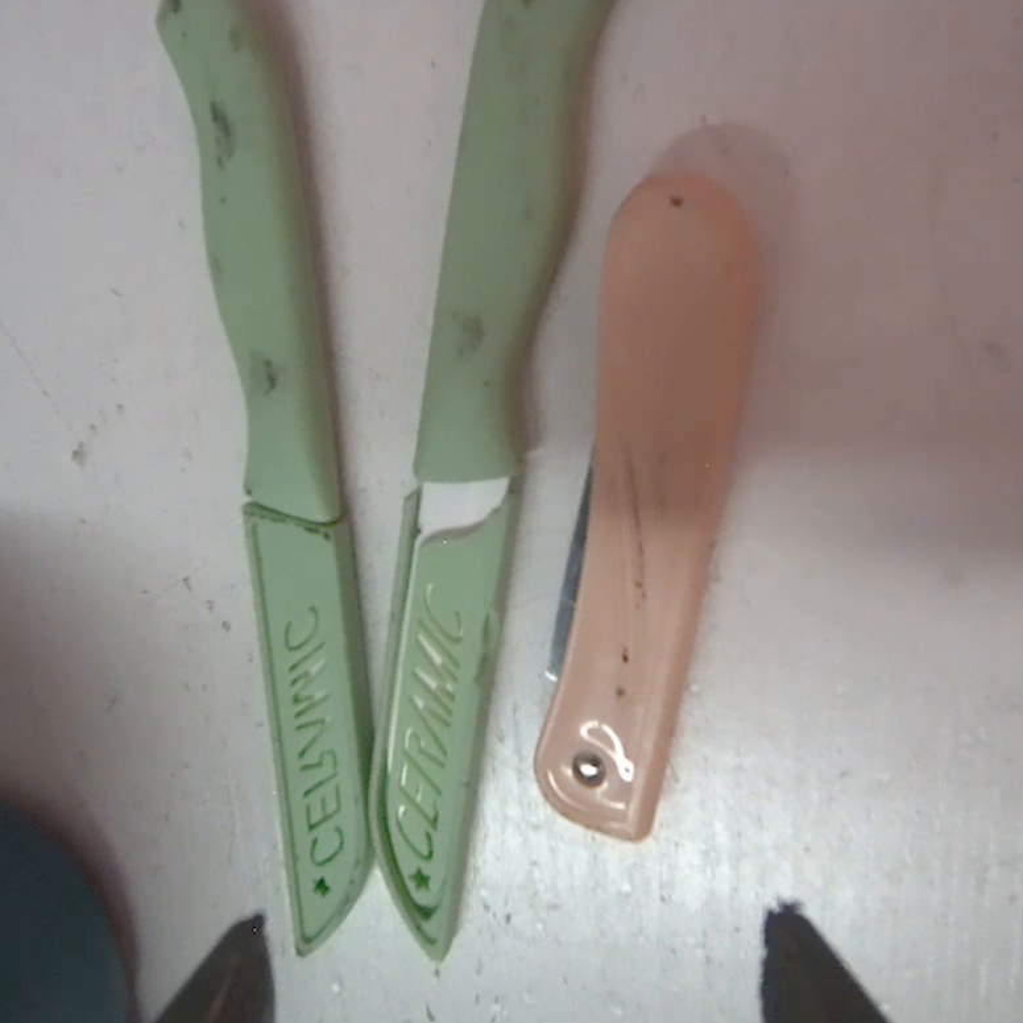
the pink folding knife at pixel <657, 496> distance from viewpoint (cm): 14
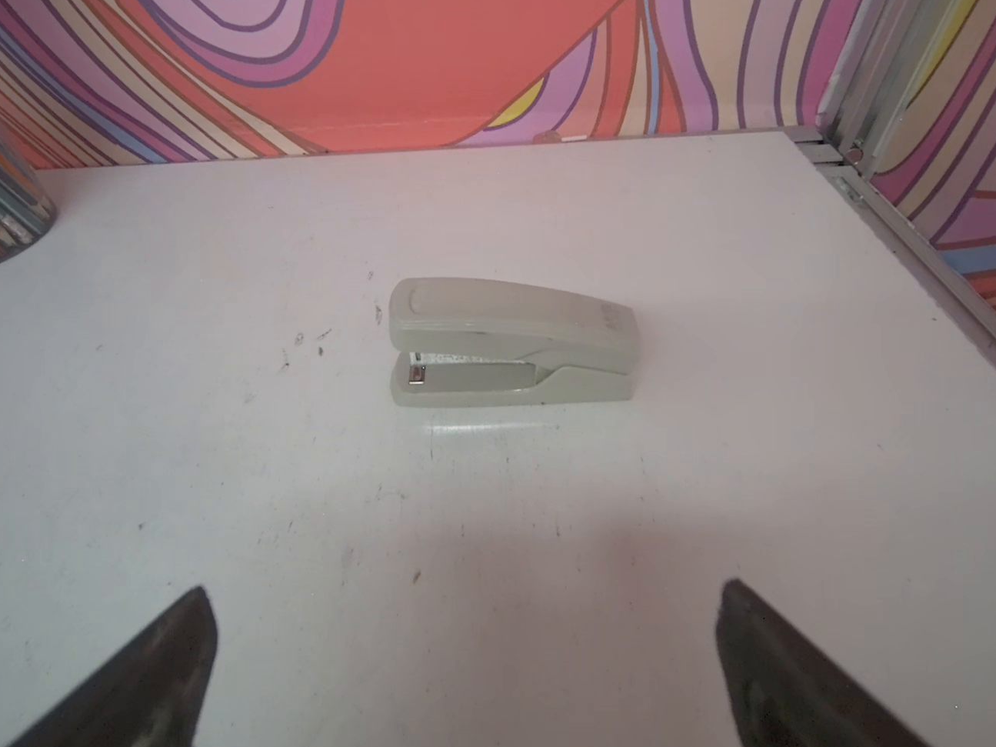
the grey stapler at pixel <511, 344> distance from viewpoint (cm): 21
